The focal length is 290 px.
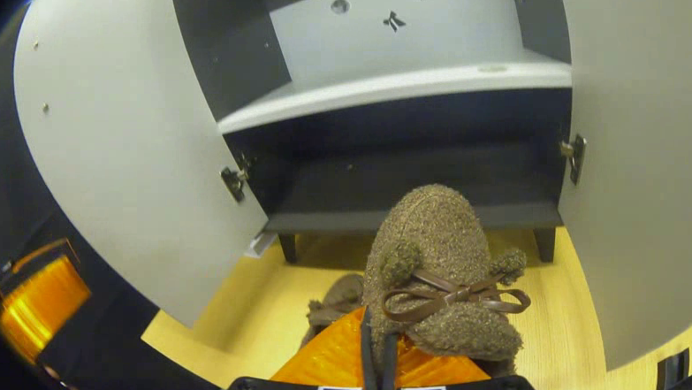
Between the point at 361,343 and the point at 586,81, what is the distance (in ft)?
0.950

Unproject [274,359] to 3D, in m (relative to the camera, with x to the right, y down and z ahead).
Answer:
(-0.114, 0.275, 0.346)

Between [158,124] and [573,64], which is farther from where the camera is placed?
[158,124]

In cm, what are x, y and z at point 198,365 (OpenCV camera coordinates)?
(-26.6, 32.9, 35.3)

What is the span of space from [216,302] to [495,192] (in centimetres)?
54.2

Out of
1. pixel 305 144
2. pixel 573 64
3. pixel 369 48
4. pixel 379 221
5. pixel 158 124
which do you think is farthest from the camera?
pixel 305 144

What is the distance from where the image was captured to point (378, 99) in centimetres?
26.6

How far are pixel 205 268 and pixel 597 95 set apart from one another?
1.616 feet

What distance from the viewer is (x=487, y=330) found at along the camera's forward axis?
8.9 centimetres

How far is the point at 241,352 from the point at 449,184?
45.3cm

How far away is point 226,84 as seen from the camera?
39.9 cm

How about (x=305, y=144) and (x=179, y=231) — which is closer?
(x=179, y=231)

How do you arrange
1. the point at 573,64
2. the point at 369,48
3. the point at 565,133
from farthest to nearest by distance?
1. the point at 369,48
2. the point at 565,133
3. the point at 573,64

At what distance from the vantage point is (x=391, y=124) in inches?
20.74

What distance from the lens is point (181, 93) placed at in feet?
1.037

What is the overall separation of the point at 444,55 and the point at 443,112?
13.1 cm

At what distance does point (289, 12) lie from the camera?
47.2 cm

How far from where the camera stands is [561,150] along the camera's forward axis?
245mm

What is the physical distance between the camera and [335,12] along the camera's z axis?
453 millimetres

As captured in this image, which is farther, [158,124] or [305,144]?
[305,144]

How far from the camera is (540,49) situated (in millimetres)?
295

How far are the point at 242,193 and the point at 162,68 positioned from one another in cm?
24.2

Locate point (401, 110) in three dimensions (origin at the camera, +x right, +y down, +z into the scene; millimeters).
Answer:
(102, -180, 505)
